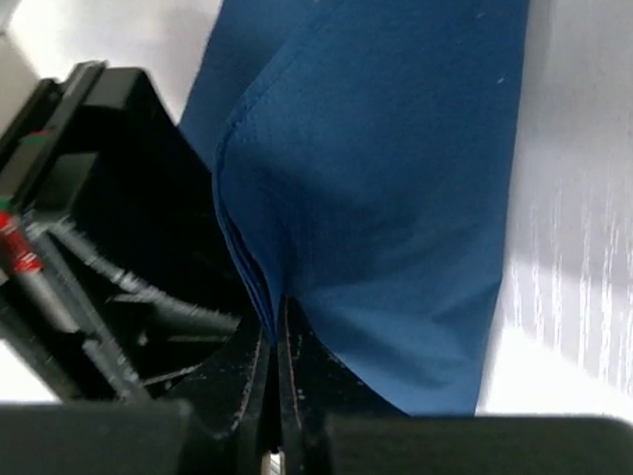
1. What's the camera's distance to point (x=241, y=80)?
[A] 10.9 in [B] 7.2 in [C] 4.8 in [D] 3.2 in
[B] 7.2 in
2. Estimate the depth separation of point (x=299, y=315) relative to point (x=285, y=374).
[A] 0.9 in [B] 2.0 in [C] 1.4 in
[C] 1.4 in
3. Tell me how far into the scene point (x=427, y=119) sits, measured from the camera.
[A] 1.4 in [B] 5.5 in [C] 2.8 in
[B] 5.5 in
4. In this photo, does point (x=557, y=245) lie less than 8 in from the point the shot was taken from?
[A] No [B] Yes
[B] Yes
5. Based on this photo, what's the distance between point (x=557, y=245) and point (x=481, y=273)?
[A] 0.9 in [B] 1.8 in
[A] 0.9 in
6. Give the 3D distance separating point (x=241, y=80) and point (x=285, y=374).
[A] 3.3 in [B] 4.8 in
[B] 4.8 in
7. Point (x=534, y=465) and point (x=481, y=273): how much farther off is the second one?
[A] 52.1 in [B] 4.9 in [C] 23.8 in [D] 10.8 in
[B] 4.9 in
